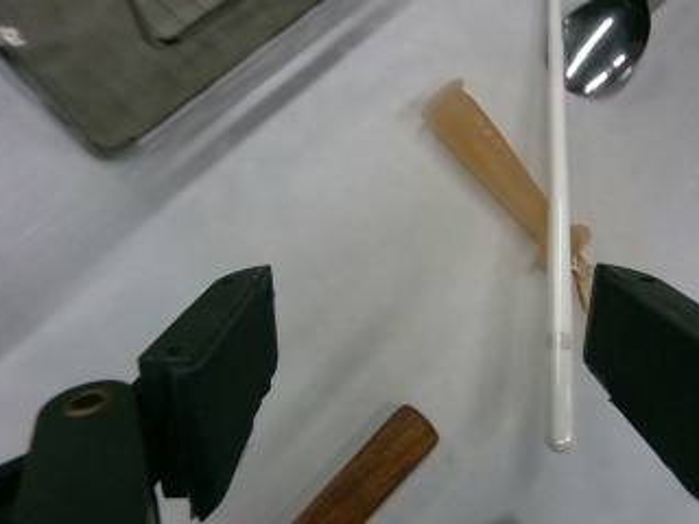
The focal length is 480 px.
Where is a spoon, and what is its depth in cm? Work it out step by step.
Pixel: (606, 27)
Opposite edges: (564, 48), (643, 48)
Size in the image = 643 - 564 = 79 px
Real size ≈ 3.4 cm
Distance = focal length × real size / size in the image = 480 × 3.4 / 79 = 20.7 cm
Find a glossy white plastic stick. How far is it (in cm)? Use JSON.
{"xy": [558, 267], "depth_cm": 17.0}
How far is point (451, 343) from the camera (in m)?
0.17
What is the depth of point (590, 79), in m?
0.21
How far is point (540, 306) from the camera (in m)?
0.18
